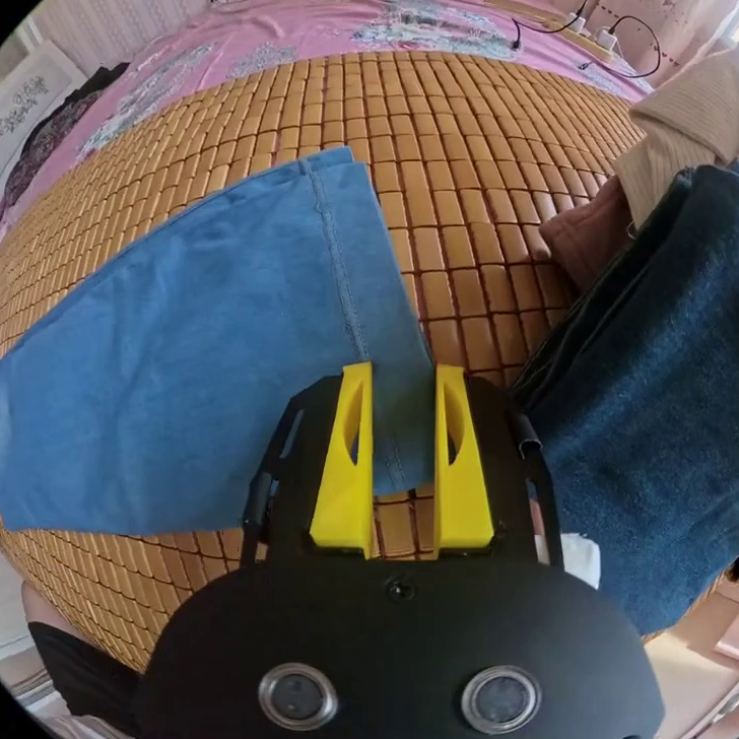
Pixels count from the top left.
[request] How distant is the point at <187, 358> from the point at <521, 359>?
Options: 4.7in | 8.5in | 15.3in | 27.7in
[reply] 8.5in
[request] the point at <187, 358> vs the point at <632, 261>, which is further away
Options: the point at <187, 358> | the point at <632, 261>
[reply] the point at <187, 358>
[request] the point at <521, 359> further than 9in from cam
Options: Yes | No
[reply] No
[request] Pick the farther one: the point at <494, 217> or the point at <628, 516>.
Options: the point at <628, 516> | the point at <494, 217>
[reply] the point at <494, 217>
